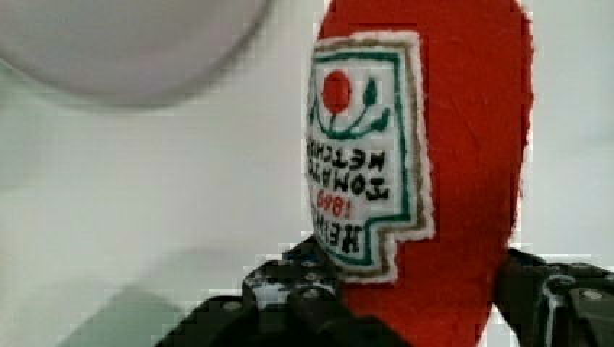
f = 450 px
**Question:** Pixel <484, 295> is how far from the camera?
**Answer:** approximately 13.3 centimeters

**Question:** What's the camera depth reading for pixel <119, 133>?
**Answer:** approximately 31.5 centimeters

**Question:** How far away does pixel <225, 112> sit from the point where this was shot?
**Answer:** approximately 32.2 centimeters

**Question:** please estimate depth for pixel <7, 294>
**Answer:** approximately 29.9 centimeters

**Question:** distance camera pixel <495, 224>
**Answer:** approximately 12.5 centimeters

